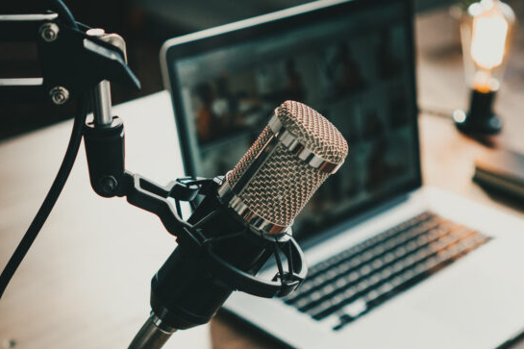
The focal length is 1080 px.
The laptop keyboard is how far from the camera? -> 103.5 cm
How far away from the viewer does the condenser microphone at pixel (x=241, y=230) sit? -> 66.4 cm
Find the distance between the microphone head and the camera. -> 64.7 cm
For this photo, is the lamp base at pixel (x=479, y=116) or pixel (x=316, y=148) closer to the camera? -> pixel (x=316, y=148)
